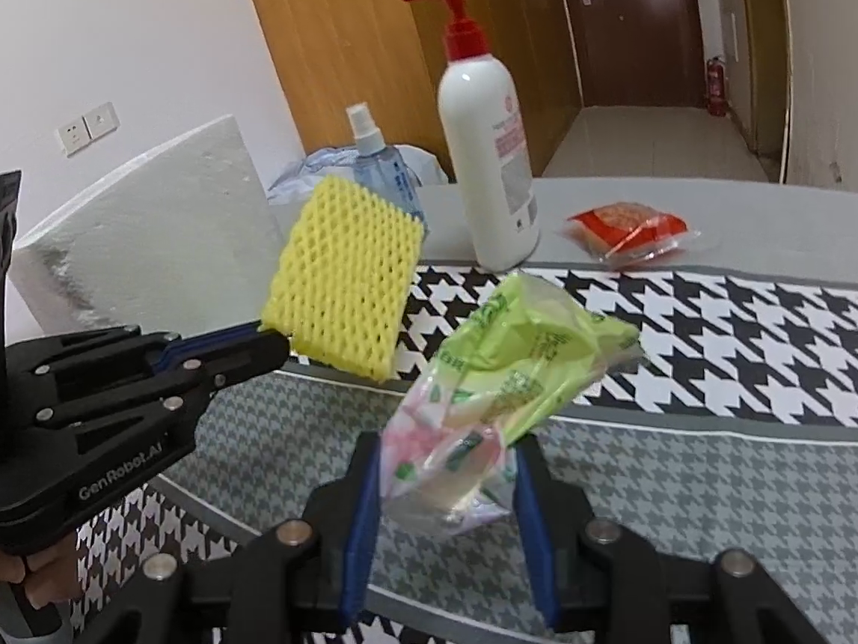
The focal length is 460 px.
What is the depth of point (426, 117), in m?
1.338
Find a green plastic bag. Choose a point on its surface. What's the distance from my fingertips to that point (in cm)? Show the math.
Where the fingertips would meet: pixel (450, 452), depth ≈ 12.9 cm
Green plastic bag: pixel (530, 349), depth ≈ 11.6 cm
Forward = object depth − fingertip depth = 11.6 − 12.9 = -1.3 cm
Right of the fingertips ≈ 2.0 cm
Down from the fingertips ≈ -3.1 cm
Distance = √(forward² + right² + down²) = √((-1.3)² + 2.0² + (-3.1)²) = 3.9 cm
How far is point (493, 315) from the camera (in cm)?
12.2
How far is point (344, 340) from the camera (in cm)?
20.5
